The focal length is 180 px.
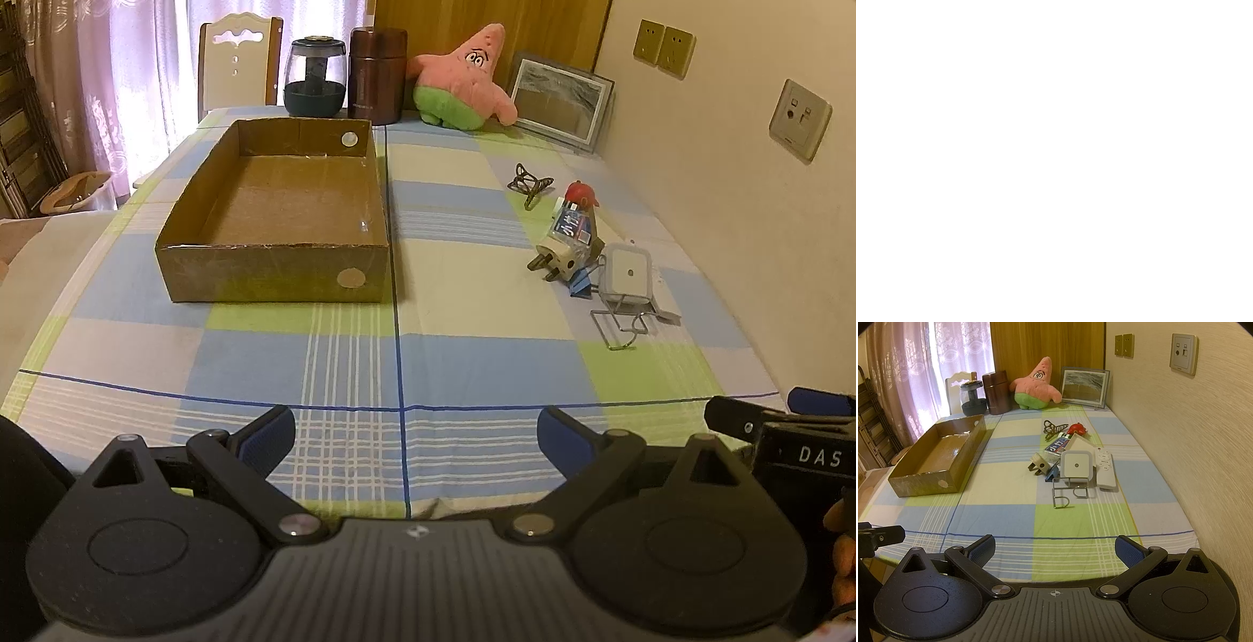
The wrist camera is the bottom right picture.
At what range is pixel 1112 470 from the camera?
1.262 feet

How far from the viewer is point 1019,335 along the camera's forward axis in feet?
1.886

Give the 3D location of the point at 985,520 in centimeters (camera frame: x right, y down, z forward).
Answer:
(-12.6, 5.2, 32.1)

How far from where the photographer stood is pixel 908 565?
0.199 ft

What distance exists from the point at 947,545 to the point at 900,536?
0.151m

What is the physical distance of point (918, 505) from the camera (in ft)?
1.161

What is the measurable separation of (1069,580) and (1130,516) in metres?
0.160

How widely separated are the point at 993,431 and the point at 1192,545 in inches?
25.91

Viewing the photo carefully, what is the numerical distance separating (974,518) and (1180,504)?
0.418 meters

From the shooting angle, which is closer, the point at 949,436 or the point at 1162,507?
the point at 1162,507

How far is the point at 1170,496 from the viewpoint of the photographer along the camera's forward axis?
0.340 m

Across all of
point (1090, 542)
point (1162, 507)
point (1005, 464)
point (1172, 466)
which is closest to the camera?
point (1090, 542)

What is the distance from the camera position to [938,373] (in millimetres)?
1232

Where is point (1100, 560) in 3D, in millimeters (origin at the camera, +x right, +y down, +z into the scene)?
(67, 102, 256)

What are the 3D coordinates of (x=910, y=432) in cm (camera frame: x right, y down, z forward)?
(-170.1, -70.9, 160.6)

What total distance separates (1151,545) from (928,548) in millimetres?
395

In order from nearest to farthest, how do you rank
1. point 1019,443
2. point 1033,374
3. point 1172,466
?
point 1172,466 → point 1019,443 → point 1033,374

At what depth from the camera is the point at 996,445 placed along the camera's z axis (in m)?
0.525

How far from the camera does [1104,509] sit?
328mm

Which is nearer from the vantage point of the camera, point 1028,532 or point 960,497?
point 1028,532

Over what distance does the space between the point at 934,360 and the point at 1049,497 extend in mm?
1858

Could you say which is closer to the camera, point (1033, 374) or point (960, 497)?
point (960, 497)

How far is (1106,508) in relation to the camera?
1.083 ft
